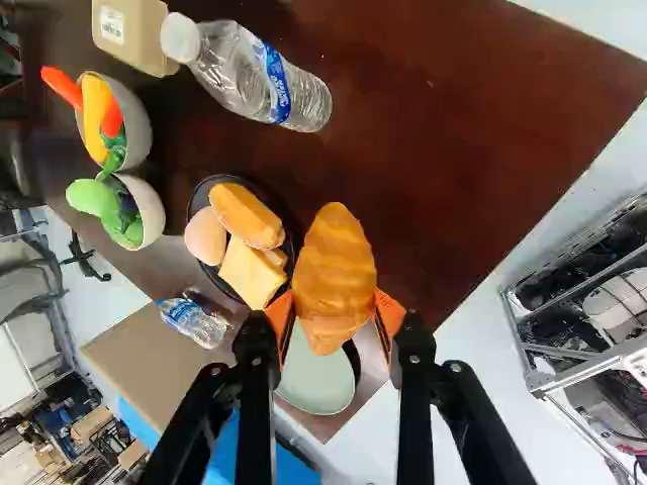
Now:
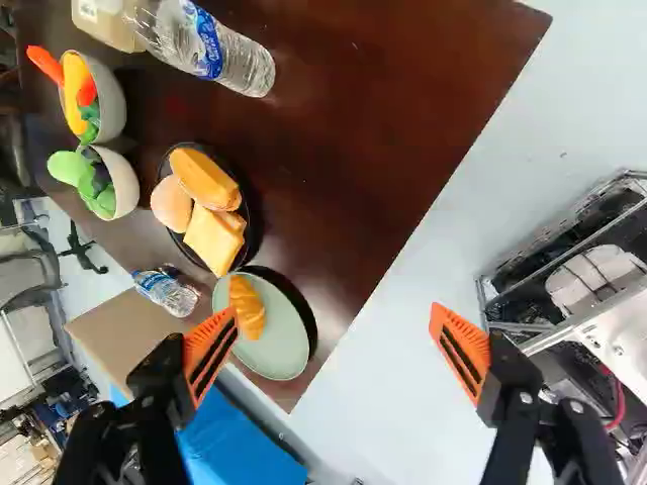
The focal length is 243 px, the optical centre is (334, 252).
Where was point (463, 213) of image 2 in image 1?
hidden
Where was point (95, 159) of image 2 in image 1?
[121, 189]
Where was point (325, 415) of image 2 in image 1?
hidden
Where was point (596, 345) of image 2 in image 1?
[644, 374]
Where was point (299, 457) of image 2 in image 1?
[312, 463]
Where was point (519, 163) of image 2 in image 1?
hidden
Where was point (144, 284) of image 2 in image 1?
[170, 314]
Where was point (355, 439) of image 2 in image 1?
[369, 446]
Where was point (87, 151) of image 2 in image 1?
[110, 179]
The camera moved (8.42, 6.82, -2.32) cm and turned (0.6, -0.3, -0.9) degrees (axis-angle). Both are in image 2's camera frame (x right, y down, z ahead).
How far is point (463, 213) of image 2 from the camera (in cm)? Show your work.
Same point in image 1: hidden, so can't triangulate
Estimated depth ≈ 96.4 cm
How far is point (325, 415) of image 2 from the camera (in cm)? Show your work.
Same point in image 1: hidden, so can't triangulate
Estimated depth ≈ 175.2 cm
